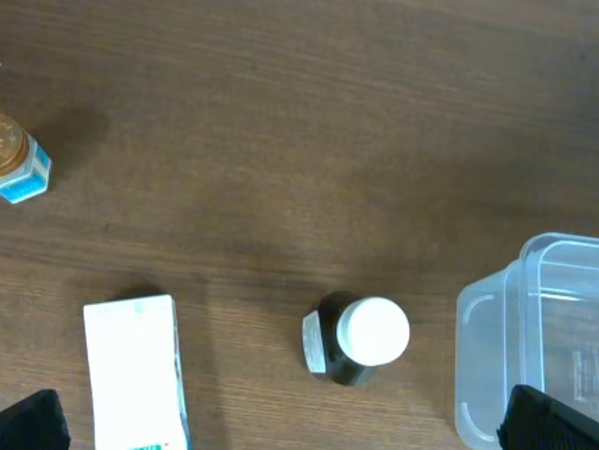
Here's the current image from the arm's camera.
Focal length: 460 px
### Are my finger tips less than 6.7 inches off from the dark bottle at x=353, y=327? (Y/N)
Y

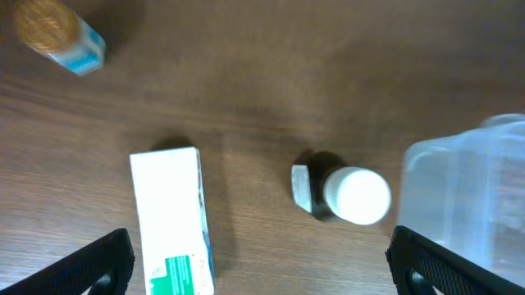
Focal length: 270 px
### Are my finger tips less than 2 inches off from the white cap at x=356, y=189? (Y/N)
N

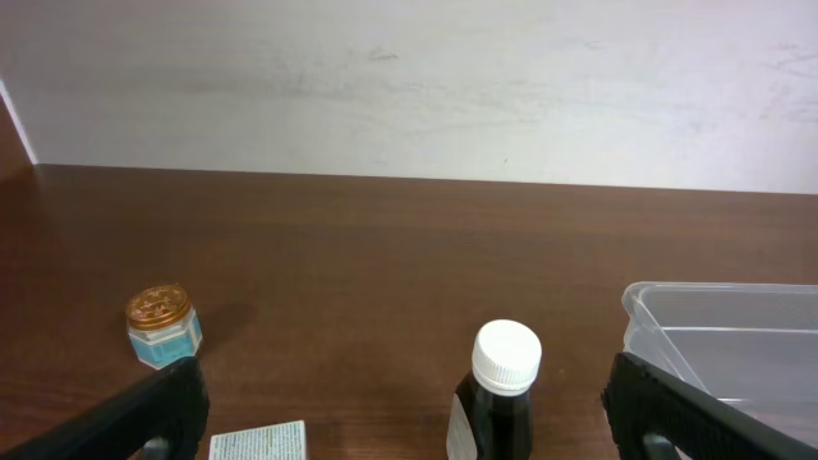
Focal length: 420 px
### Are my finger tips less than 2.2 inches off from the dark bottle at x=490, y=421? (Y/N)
N

